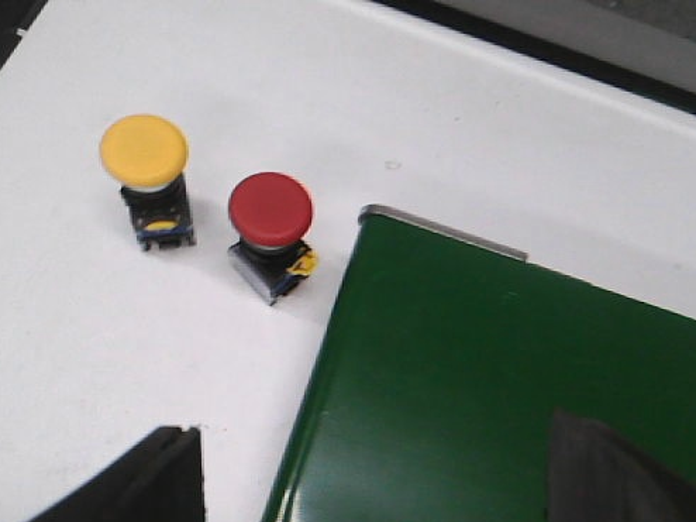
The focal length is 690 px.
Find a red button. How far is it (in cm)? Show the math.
Position in the image: (271, 210)
Edge pixels: (228, 209), (312, 209)
Size in pixels = 312 - 228 = 84 px
True size ≈ 3.7 cm
Depth = focal length × true size / size in pixels = 690 × 3.7 / 84 = 30.4 cm
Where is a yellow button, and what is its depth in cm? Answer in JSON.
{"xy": [143, 147], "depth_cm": 31.7}
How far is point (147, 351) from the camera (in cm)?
35.8
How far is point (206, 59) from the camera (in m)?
0.431
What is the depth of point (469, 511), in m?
0.283
